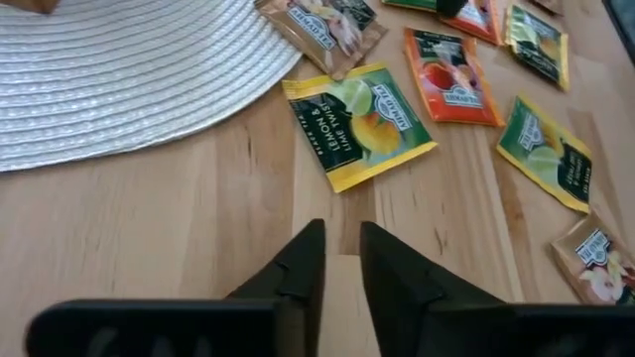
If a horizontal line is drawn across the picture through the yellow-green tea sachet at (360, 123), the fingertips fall below it.
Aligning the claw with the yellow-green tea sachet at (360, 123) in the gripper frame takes 1.2 cm right and 2.4 cm up.
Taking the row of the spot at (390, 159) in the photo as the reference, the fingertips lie below it.
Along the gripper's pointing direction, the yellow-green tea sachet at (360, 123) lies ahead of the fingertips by 8.4 cm.
